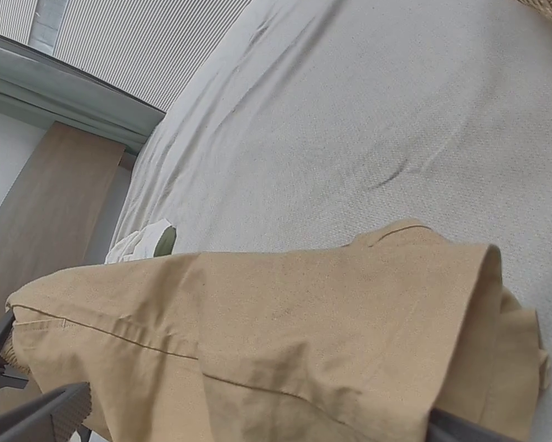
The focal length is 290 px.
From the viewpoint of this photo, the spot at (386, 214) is 18.9 cm away.
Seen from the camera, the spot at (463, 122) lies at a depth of 16.4 cm.
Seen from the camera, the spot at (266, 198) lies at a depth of 30.8 cm.
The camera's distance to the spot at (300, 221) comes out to 25.2 cm.
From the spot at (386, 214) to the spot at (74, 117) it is 143.3 cm.
